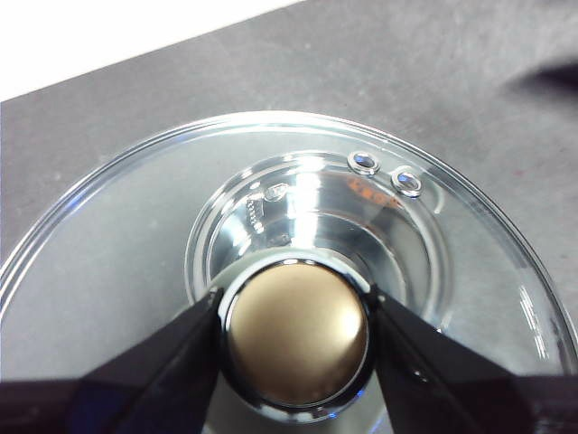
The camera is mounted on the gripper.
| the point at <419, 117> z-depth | 65.7 cm |
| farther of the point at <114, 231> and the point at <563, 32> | the point at <563, 32> |
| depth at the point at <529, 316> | 17.2 cm |
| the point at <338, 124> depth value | 19.9 cm |
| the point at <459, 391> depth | 7.2 cm |
